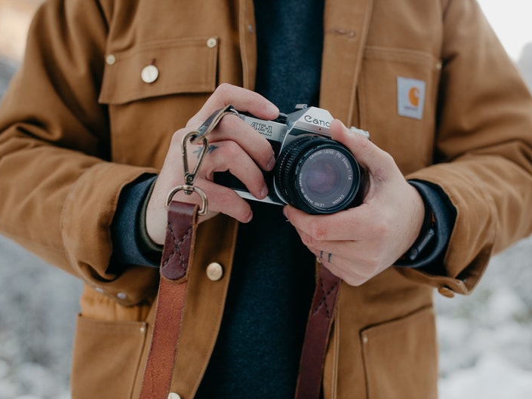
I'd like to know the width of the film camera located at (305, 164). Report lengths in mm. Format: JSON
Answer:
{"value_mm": 115}
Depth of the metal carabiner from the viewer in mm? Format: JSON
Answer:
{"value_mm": 517}
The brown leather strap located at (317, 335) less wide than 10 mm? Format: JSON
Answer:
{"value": false}
